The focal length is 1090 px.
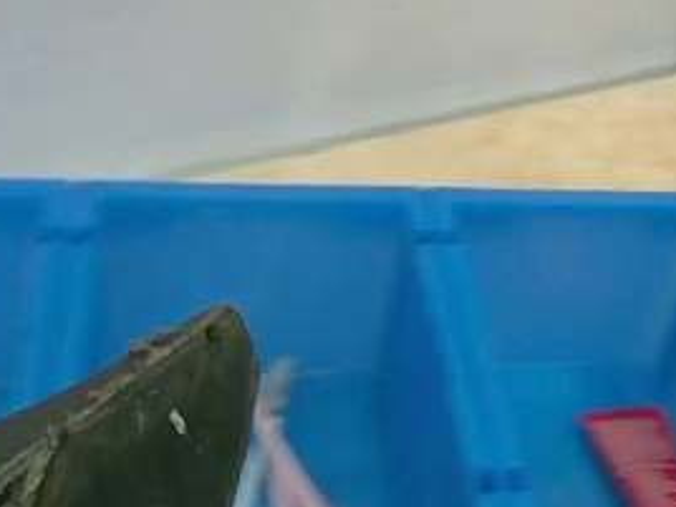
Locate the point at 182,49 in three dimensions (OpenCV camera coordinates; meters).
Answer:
(-0.090, -0.124, 0.683)

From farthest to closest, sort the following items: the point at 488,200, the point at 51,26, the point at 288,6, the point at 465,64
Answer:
the point at 465,64 → the point at 288,6 → the point at 51,26 → the point at 488,200

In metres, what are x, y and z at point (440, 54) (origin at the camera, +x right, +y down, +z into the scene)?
(0.074, -0.143, 0.780)

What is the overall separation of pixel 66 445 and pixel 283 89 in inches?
25.29

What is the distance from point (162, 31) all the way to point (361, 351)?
0.240 meters

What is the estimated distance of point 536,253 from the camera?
0.535 m

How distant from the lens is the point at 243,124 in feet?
2.418

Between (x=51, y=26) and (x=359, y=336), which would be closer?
(x=359, y=336)

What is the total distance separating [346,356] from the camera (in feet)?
1.844

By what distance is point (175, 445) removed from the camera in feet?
0.414

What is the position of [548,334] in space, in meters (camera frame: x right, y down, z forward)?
(0.113, 0.043, 0.575)

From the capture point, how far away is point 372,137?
0.751 metres

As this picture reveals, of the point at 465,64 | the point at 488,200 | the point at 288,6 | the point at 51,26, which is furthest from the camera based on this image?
the point at 465,64

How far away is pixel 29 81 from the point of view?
0.652 m

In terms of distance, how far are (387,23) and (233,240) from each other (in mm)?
287

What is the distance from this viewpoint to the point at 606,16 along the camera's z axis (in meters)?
0.838

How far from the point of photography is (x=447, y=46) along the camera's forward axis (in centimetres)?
77.9

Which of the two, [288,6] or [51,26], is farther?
[288,6]

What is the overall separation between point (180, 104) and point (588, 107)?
0.994 feet

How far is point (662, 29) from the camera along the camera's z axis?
0.878 meters

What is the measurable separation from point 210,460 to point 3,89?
0.547 metres

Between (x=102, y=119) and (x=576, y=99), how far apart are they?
34.5 centimetres

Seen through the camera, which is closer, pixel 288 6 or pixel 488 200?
pixel 488 200
